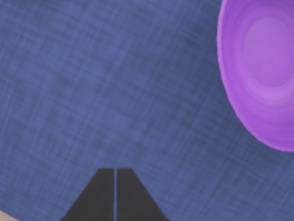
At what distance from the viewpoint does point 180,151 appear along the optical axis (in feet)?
0.78

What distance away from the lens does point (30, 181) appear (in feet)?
0.75

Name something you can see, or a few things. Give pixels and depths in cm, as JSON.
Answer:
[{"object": "bowl", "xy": [287, 51], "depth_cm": 22.6}]

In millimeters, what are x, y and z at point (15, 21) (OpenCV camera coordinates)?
(-126, -87, 198)

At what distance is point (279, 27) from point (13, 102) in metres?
0.28

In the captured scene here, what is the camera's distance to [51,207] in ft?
0.78

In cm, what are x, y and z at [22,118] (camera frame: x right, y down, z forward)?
(-12.3, 0.8, 21.6)

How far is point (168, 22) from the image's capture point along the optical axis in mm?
214

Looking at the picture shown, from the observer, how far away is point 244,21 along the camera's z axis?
21.4cm

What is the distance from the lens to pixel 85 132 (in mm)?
225

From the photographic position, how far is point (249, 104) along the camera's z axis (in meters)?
0.21

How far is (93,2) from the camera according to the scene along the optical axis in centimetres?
20.3

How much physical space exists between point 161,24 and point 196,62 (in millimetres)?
48
